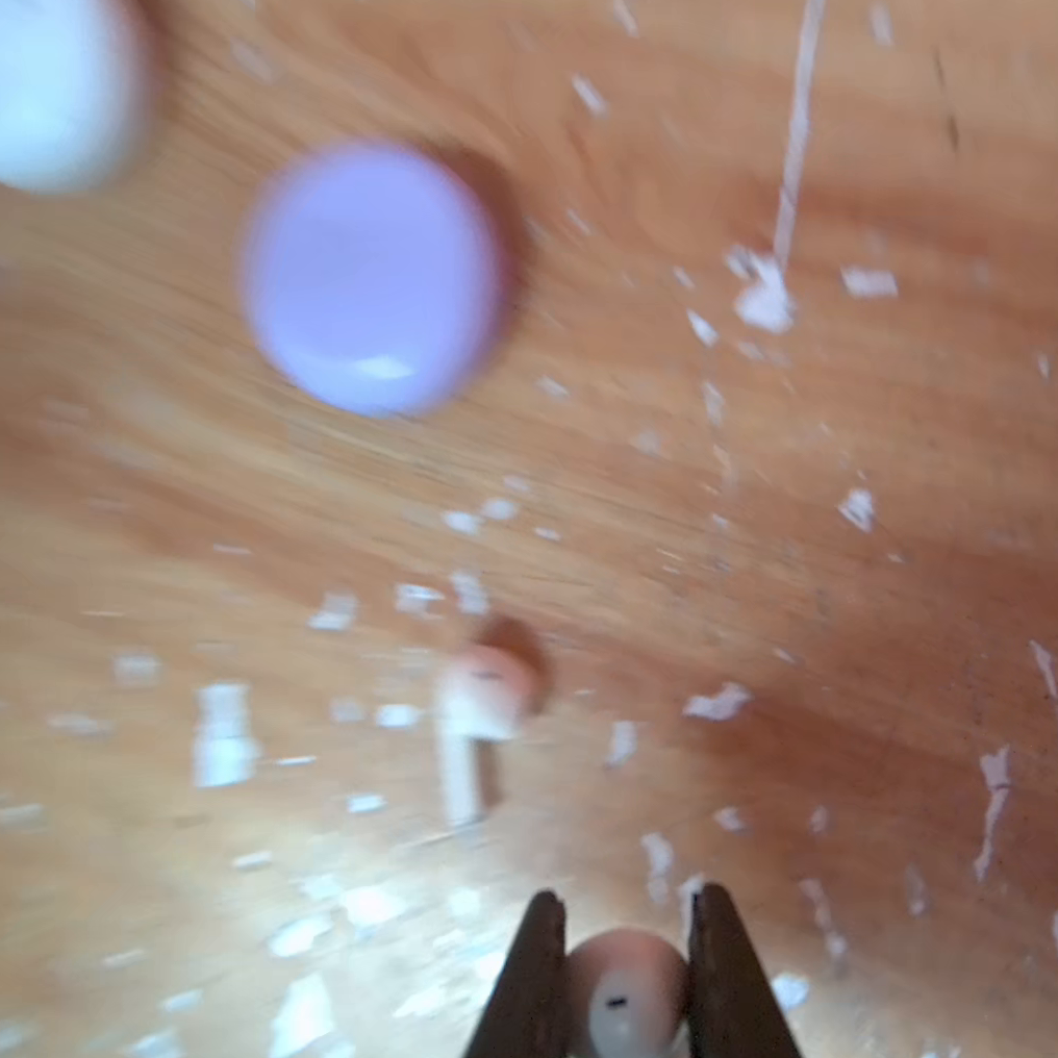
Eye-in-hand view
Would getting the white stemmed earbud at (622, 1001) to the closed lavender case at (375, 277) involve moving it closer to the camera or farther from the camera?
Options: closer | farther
farther
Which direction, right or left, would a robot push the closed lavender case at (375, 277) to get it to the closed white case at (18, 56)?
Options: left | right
left
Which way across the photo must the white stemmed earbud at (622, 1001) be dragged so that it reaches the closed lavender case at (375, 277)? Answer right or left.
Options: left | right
left
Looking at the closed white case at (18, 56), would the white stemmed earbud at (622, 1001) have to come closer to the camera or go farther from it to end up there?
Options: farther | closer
farther
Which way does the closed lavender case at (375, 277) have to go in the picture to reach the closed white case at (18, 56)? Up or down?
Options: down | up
up
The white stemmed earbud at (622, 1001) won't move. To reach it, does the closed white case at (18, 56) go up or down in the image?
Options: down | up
down
